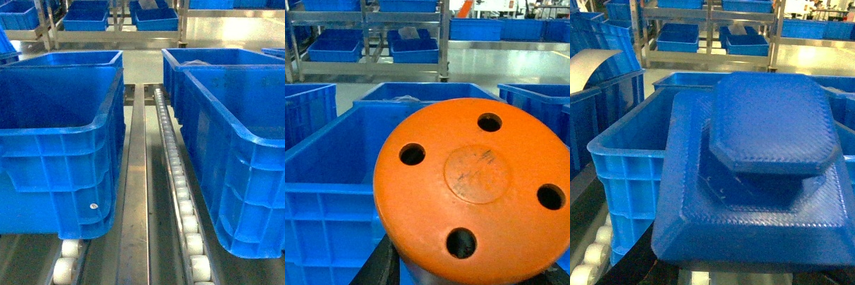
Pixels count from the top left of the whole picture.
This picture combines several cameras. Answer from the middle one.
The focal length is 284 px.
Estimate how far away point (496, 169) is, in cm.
6.3
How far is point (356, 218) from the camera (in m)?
0.228
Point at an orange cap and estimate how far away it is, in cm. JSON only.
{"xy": [479, 192], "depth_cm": 6.2}
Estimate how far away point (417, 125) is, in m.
0.069
